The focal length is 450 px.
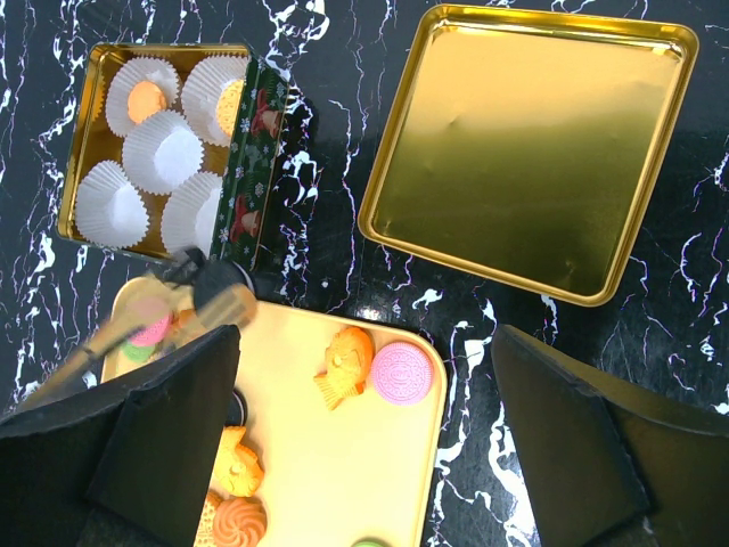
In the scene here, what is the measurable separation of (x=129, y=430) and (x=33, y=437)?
0.022 metres

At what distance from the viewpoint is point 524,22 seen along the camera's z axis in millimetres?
300

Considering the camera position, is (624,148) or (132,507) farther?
(624,148)

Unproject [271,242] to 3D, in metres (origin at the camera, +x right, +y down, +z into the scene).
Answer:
(-0.079, -0.030, 0.364)

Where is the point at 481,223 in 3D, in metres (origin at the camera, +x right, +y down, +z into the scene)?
(0.076, -0.037, 0.304)

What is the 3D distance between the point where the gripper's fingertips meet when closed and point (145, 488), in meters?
0.078

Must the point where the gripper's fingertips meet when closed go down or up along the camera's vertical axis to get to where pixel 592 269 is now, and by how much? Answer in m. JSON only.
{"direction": "up", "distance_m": 0.025}

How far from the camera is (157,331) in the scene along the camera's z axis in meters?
0.378

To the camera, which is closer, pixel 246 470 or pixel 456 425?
pixel 456 425

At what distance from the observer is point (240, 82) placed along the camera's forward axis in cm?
36.0

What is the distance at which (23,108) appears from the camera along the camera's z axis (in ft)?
1.584

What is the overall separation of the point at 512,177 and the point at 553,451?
0.232 m

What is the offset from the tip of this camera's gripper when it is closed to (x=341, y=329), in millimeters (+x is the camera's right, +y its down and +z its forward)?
(-19, 19, 185)

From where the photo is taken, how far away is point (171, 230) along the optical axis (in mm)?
362

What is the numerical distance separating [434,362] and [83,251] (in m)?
0.364

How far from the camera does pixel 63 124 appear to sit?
459 mm

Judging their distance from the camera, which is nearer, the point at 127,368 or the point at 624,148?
the point at 624,148

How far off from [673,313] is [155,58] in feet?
1.431

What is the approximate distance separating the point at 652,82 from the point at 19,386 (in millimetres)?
618

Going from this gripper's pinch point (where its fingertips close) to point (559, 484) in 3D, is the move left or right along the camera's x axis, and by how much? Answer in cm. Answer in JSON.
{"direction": "right", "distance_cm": 4.4}

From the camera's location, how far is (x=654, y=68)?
0.897 ft

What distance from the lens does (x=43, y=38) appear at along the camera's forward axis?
47.8 centimetres

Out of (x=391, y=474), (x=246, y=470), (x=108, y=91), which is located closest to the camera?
(x=391, y=474)

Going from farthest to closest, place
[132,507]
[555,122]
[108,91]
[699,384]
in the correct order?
[108,91]
[555,122]
[699,384]
[132,507]

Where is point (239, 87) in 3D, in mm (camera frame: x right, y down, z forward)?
(-105, -155, 360)

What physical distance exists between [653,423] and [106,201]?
0.447 m

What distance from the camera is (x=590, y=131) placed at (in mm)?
284
